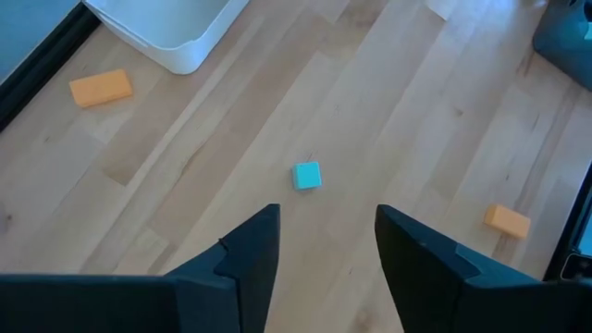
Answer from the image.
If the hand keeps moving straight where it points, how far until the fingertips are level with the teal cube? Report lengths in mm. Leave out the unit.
255
